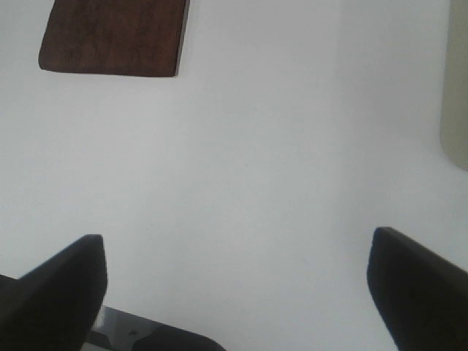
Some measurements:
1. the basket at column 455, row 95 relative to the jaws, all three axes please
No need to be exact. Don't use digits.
eighteen centimetres to the right, then two centimetres up, then twenty centimetres forward
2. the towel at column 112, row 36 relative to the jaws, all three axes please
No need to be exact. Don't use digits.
thirteen centimetres to the left, then six centimetres up, then thirty-two centimetres forward
